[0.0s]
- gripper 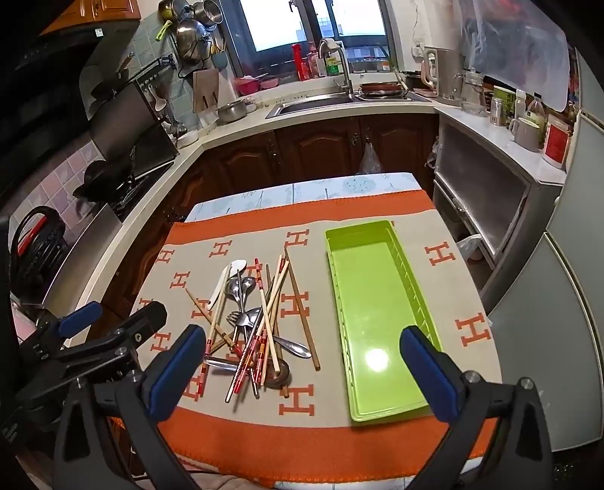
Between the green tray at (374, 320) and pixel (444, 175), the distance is 88.0 centimetres.
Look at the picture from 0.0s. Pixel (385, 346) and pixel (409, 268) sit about 11.5 centimetres from each other.
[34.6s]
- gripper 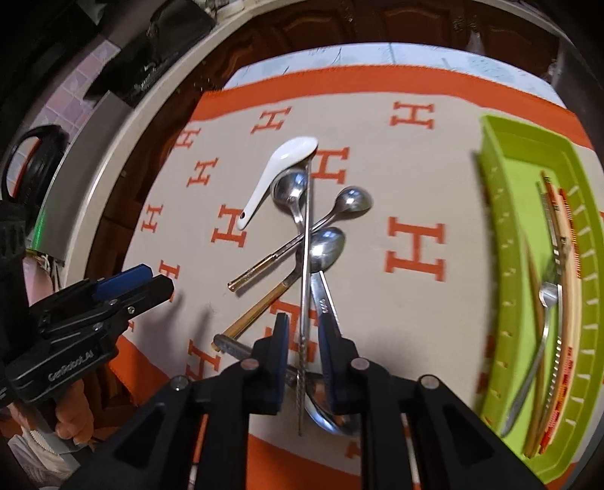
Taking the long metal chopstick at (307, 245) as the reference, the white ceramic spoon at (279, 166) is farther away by 2.7 centimetres.
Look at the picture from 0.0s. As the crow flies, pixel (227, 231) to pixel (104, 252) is 37.6 centimetres.
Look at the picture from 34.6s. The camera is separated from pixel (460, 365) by 12.4 centimetres.
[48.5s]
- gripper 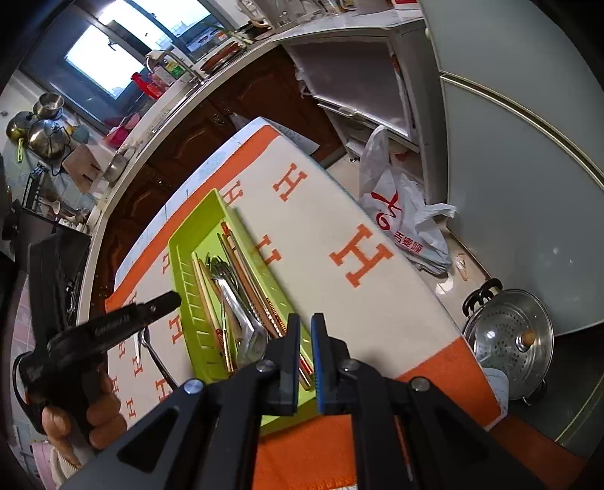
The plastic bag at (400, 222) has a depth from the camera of 73.6 centimetres.
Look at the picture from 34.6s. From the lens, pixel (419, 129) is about 18.3 centimetres away.
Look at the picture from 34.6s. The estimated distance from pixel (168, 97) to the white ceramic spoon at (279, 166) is 41.8 centimetres.
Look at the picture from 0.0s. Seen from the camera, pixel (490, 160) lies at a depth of 50.1 centimetres.
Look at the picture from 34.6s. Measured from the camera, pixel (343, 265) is 17.6 centimetres away.
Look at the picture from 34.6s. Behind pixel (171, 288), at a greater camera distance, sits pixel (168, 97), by 20.6 centimetres.
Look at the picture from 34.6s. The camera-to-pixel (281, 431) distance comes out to 15.3 centimetres.
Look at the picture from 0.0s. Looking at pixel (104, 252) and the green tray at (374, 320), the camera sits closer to the green tray at (374, 320).
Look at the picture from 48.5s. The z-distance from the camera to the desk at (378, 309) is 18.2 centimetres.
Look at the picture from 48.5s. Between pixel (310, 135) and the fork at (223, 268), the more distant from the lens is pixel (310, 135).
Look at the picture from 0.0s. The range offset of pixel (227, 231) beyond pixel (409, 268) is 22.3 centimetres.
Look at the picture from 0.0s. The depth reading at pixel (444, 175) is 83.8 centimetres.
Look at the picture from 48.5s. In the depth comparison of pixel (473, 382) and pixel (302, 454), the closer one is pixel (473, 382).
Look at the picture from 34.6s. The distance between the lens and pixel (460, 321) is 13.3 centimetres.
